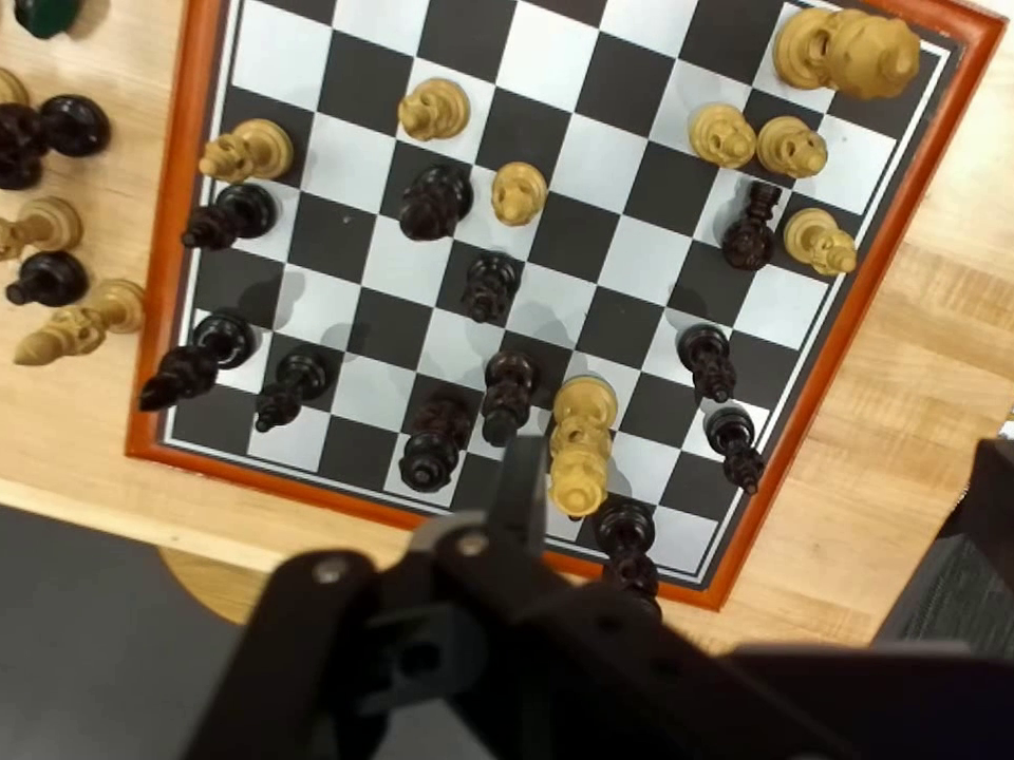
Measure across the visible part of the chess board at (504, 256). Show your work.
Physical size ≈ 37.3 cm
Endpoints: (160, 207), (864, 308)
Size in pixels = √((864 - 160)² + (308 - 207)²) = 711 px
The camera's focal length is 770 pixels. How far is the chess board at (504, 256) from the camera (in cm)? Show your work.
Depth = focal length · physical size / size in pixels = 770 · 37.3 / 711 = 40.4 cm
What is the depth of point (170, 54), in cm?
37.7
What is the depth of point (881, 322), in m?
0.446
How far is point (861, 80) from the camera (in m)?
0.279
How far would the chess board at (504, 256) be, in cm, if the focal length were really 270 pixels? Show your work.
Depth = focal length · physical size / size in pixels = 270 · 37.3 / 711 = 14.2 cm
